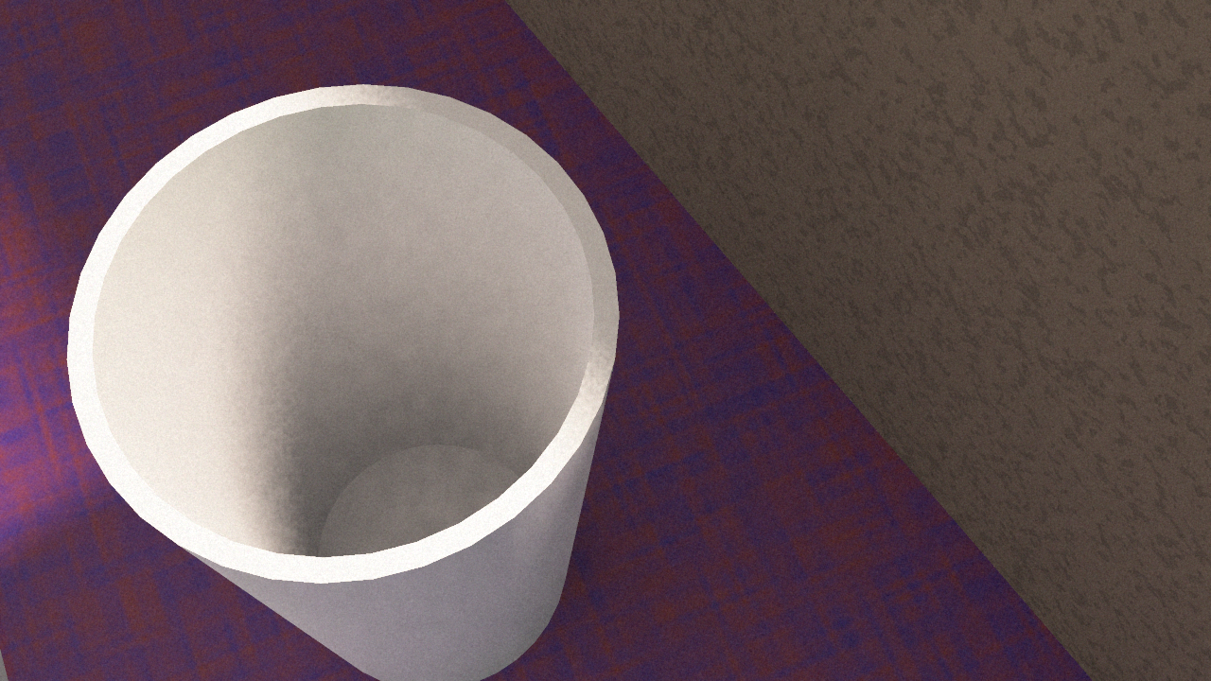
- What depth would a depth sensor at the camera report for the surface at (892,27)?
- The depth is 8 inches.
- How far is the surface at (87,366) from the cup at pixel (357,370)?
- Estimated: 3 inches.
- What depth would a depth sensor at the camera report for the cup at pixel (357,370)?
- I'd say 10 inches.
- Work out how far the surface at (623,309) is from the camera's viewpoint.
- Roughly 12 inches from the viewpoint.
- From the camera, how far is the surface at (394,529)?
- Estimated at 11 inches.
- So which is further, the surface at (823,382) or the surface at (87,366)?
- Farther: the surface at (823,382)
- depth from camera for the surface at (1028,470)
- About 10 inches from the camera.
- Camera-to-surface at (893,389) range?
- About 11 inches from the camera.
